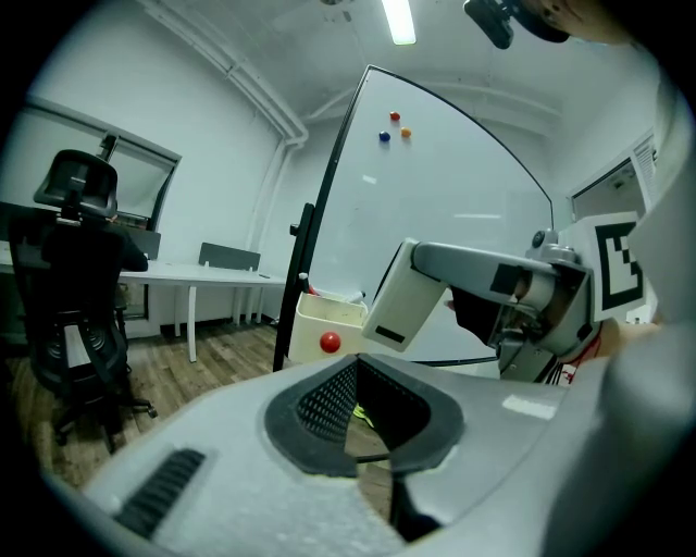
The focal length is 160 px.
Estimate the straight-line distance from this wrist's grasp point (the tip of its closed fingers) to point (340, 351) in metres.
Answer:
0.15

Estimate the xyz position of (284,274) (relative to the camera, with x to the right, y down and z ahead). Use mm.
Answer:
(-899, -20, 2132)

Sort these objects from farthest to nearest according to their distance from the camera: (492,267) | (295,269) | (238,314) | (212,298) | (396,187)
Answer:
(238,314) > (212,298) > (396,187) > (295,269) > (492,267)

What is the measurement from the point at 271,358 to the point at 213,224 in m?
1.60

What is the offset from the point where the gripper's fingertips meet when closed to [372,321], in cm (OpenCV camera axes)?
(1.4, -0.8, 4.9)

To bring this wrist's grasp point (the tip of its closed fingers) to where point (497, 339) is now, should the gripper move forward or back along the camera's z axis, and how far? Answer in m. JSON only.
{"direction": "forward", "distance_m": 0.021}

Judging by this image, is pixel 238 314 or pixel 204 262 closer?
pixel 204 262

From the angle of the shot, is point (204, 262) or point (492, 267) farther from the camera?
point (204, 262)

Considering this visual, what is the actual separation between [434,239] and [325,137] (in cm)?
267.6

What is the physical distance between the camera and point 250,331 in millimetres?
1926

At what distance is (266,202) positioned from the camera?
2096 mm

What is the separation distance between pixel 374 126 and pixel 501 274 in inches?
17.76

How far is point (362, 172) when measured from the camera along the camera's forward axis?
33.2 cm

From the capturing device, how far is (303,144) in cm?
209.5

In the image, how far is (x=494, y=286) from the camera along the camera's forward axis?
8.6cm

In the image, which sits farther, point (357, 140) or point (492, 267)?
point (357, 140)

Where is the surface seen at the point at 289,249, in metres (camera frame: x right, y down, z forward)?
(-0.817, -0.355, 2.109)

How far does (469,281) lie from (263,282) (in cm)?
183.0

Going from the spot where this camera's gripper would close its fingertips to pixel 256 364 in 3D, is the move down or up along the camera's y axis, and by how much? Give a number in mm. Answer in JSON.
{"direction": "down", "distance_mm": 798}

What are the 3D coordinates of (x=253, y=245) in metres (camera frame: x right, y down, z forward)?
(-1.367, -0.436, 2.103)

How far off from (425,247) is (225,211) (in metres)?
2.22

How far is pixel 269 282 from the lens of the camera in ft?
5.58

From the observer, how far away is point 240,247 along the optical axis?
6.286 feet

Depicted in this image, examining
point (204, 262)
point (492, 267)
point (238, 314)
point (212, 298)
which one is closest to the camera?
point (492, 267)

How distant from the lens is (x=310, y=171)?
6.804ft

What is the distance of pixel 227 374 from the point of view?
3.477 ft

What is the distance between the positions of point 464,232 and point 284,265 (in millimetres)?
2125
